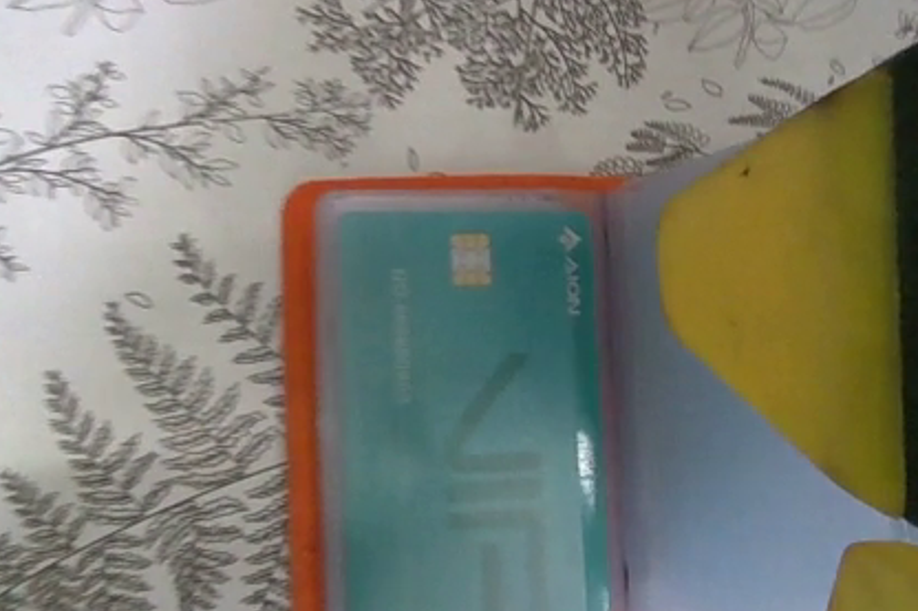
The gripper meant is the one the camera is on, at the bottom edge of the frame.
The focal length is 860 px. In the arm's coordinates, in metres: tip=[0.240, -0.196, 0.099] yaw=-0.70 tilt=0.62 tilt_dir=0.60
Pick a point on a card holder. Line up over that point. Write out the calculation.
Card holder: pixel (307, 413)
Spot straight below the gripper: (322, 510)
Offset right in the image ≈ -0.003 m
Offset up in the image ≈ 0.019 m
Image right, in the arm's axes = (cos(yaw), sin(yaw)) = (cos(-0.70), sin(-0.70)) = (0.765, -0.644)
Image up, in the arm's axes = (-sin(yaw), cos(yaw)) = (0.644, 0.765)
Move = offset right * image right + offset up * image up = -0.003 * (0.765, -0.644) + 0.019 * (0.644, 0.765) = (0.010, 0.016) m
Goal = tip + move = (0.240, -0.196) + (0.010, 0.016) = (0.250, -0.180) m
Length of the move = sqrt(0.010^2 + 0.016^2) = 0.019 m
Lined up before the move (within 0.02 m)? 0.019 < 0.02, so yes
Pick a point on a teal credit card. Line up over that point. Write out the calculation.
Teal credit card: pixel (466, 422)
Spot straight below the gripper: (322, 510)
Offset right in the image ≈ 0.028 m
Offset up in the image ≈ 0.017 m
Image right, in the arm's axes = (cos(yaw), sin(yaw)) = (cos(-0.70), sin(-0.70)) = (0.765, -0.644)
Image up, in the arm's axes = (-sin(yaw), cos(yaw)) = (0.644, 0.765)
Move = offset right * image right + offset up * image up = 0.028 * (0.765, -0.644) + 0.017 * (0.644, 0.765) = (0.032, -0.005) m
Goal = tip + move = (0.240, -0.196) + (0.032, -0.005) = (0.272, -0.201) m
Length of the move = sqrt(0.032^2 + (-0.005)^2) = 0.032 m
Lined up before the move (within 0.02 m)? 0.032 >= 0.02, so no
